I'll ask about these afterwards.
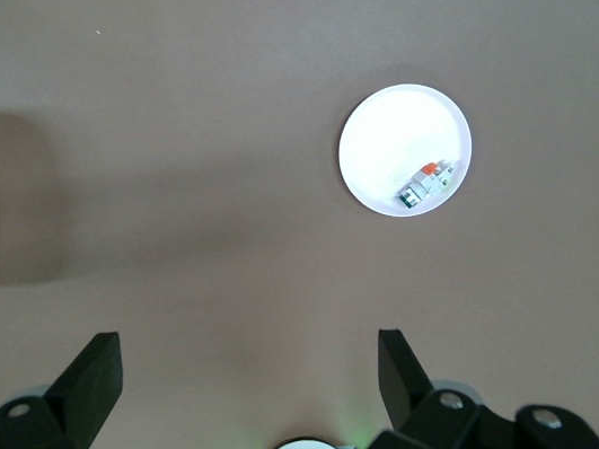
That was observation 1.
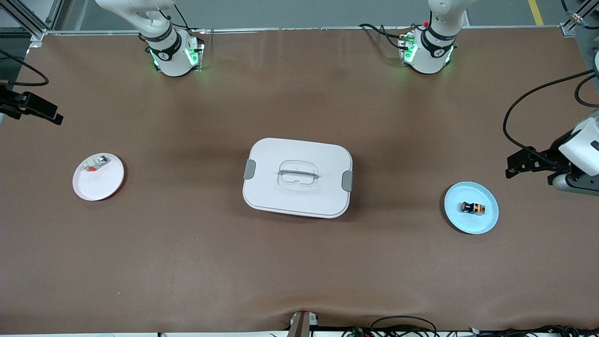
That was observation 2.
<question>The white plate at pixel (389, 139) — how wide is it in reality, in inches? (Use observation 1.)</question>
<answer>7.4 inches</answer>
